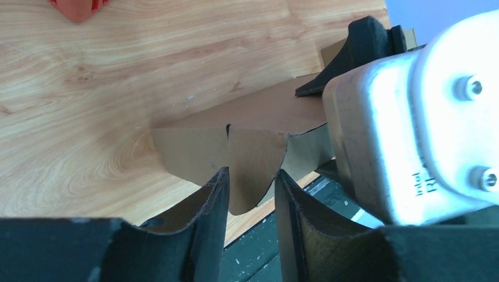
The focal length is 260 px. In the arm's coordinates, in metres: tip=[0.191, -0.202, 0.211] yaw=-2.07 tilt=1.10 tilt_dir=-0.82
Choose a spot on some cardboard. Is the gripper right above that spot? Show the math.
Cardboard: pixel (259, 134)
Spot straight below the gripper: (251, 173)
Offset right in the image ≈ -0.006 m, after correcting for the viewing angle (in raw pixels, the point is right of the landing spot)
Offset up in the image ≈ 0.021 m
Image right, in the arm's axes = (cos(yaw), sin(yaw)) = (cos(-2.07), sin(-2.07)) = (-0.479, -0.878)
Image up, in the arm's axes = (-sin(yaw), cos(yaw)) = (0.878, -0.479)
Move = offset right × image right + offset up × image up = -0.006 × (-0.479, -0.878) + 0.021 × (0.878, -0.479) = (0.021, -0.005) m
Target = tip + move = (0.191, -0.202) + (0.021, -0.005) = (0.212, -0.207) m
Distance to move = √(0.021² + (-0.005)²) = 0.022 m
Lined up (within 0.02 m)? 0.022 ≥ 0.02, so no
